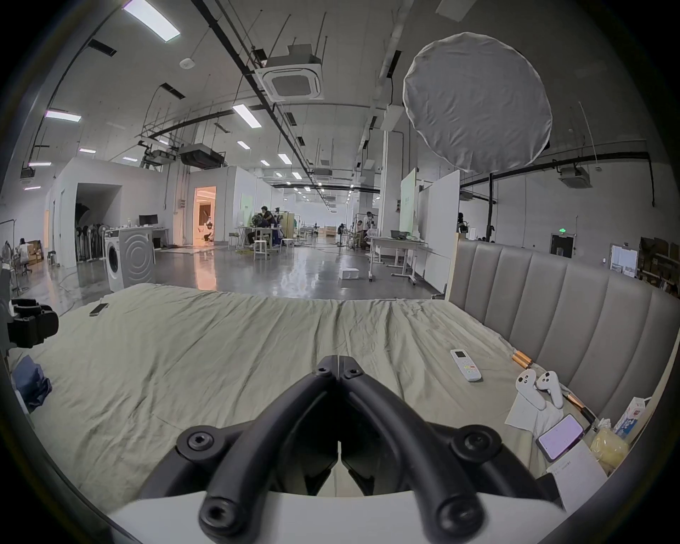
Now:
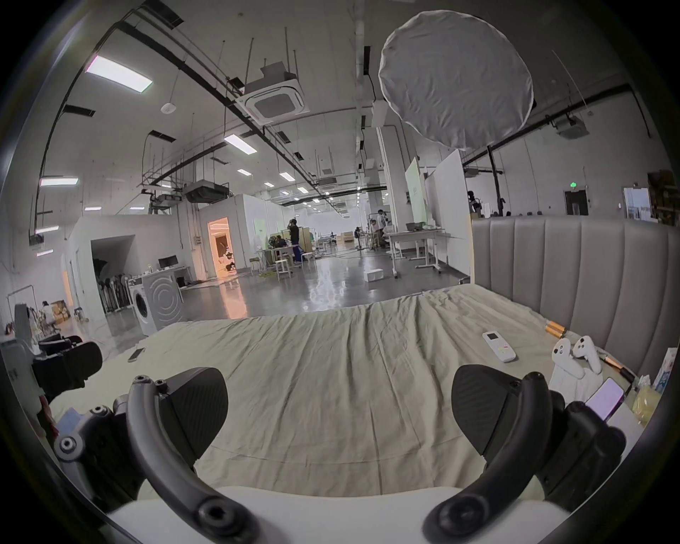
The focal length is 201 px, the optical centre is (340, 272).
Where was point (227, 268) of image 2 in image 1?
[205, 238]
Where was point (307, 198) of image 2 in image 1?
[299, 185]
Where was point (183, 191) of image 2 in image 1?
[179, 151]
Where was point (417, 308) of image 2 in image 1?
[389, 313]
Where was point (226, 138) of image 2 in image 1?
[235, 107]
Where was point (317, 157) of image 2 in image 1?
[318, 146]
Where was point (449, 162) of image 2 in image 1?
[447, 181]
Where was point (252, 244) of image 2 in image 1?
[235, 218]
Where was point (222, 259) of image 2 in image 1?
[201, 228]
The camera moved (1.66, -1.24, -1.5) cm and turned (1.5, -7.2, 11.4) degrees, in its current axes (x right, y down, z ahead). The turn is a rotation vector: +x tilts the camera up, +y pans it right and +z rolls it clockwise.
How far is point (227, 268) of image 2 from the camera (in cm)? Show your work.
In image 1: (205, 238)
Lens distortion: too large to triangulate
Estimated depth ~ 691.8 cm
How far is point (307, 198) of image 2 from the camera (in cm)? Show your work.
In image 1: (299, 185)
Lens distortion: too large to triangulate
Estimated depth ~ 718.2 cm
